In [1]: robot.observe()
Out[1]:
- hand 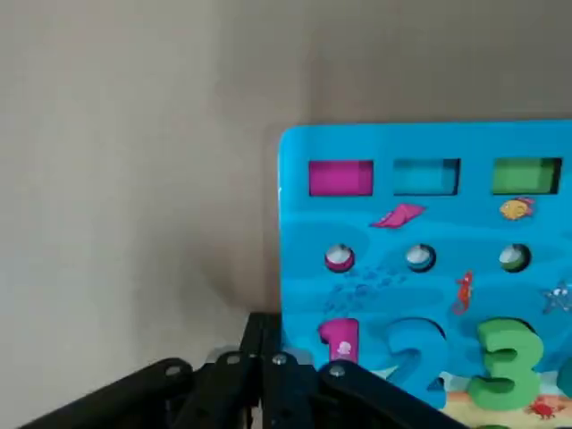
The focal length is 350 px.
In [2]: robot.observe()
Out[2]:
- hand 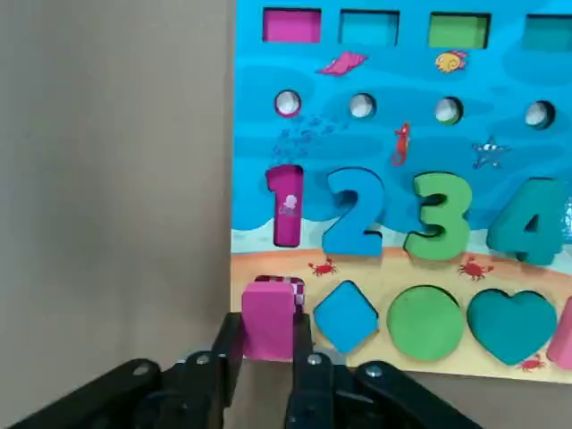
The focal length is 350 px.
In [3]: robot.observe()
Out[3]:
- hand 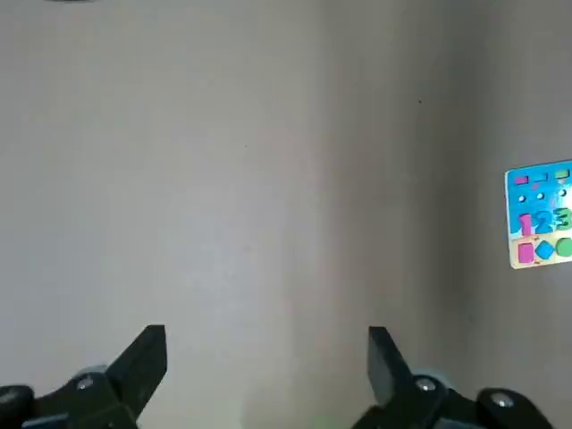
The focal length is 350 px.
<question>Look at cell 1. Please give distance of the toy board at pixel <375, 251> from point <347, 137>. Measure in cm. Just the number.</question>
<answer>4.6</answer>
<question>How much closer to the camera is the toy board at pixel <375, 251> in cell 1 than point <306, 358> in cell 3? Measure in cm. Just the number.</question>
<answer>50.9</answer>
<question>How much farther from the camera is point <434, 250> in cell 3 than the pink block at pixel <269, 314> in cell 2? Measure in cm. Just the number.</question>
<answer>46.5</answer>
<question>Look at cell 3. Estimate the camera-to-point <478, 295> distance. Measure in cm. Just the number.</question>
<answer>62.5</answer>
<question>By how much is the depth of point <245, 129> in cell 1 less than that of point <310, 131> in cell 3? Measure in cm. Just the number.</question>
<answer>44.5</answer>
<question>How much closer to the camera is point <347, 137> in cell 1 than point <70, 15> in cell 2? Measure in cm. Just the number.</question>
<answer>2.9</answer>
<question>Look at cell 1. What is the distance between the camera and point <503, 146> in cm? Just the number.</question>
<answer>12.8</answer>
